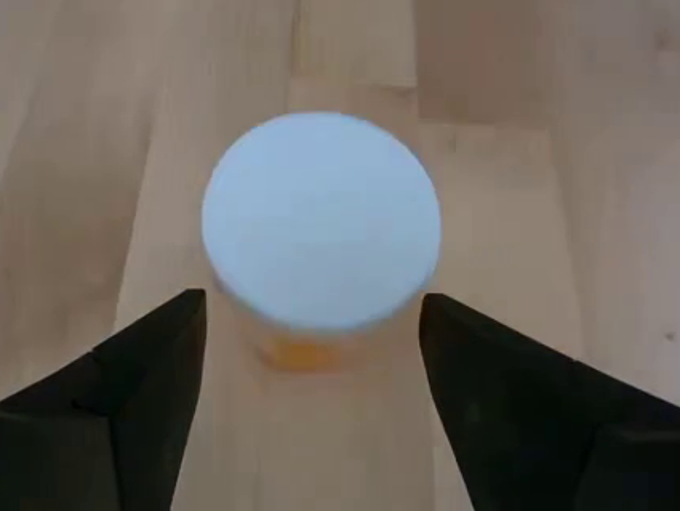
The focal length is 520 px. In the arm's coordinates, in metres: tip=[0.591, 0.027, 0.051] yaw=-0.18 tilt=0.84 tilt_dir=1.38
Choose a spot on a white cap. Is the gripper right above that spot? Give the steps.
White cap: pixel (322, 221)
Going straight down, the gripper lands at: (316, 319)
Error right in the image ≈ -0.001 m
Error up in the image ≈ 0.009 m
Image right, in the arm's axes = (cos(yaw), sin(yaw)) = (cos(-0.18), sin(-0.18)) = (0.984, -0.179)
Image up, in the arm's axes = (-sin(yaw), cos(yaw)) = (0.179, 0.984)
Move = error right * image right + error up * image up = -0.001 * (0.984, -0.179) + 0.009 * (0.179, 0.984) = (0.001, 0.009) m
New position = tip + move = (0.591, 0.027) + (0.001, 0.009) = (0.592, 0.036) m
Distance to move = sqrt(0.001^2 + 0.009^2) = 0.009 m
Lined up (within 0.02 m)? 0.009 < 0.02, so yes
